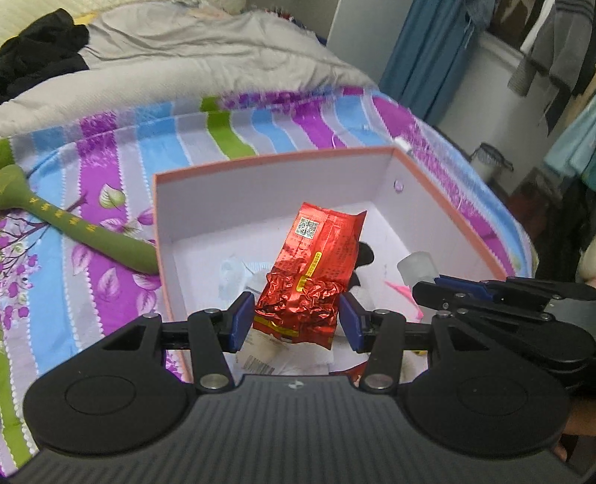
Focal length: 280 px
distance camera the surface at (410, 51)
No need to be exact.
Approximately 174 centimetres.

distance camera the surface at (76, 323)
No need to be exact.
Approximately 24 centimetres.

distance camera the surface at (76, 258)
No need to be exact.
Approximately 29 centimetres.

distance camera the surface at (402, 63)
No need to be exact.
Approximately 184 centimetres.

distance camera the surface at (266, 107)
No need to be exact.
Approximately 56 centimetres.

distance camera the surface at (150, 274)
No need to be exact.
Approximately 31 centimetres.

